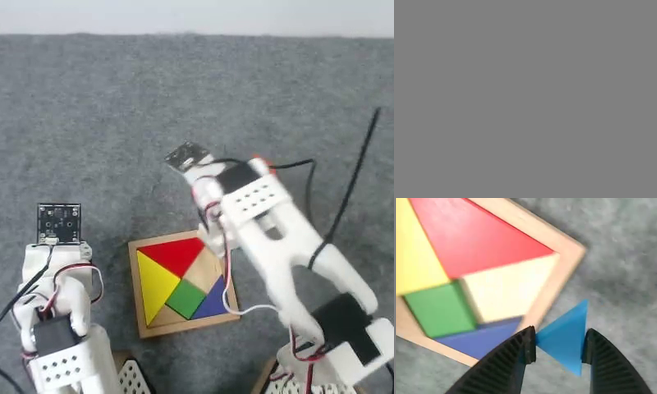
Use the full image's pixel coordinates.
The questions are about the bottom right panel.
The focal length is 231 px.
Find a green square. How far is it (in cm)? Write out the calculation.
Position in the image: (439, 309)
Edges: (416, 319), (468, 304)
Size in pixels = √((468 - 416)² + (319 - 304)²) = 54 px
Real size ≈ 3.8 cm
Depth = focal length · real size / size in pixels = 231 · 3.8 / 54 = 16.3 cm
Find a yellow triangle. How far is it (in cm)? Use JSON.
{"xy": [410, 252], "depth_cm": 13.6}
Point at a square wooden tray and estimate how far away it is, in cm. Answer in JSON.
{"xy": [570, 258], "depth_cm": 13.5}
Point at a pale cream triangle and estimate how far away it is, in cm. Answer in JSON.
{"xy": [511, 291], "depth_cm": 15.3}
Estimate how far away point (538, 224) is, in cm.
12.8
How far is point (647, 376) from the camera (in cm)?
18.9
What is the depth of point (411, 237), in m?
0.132
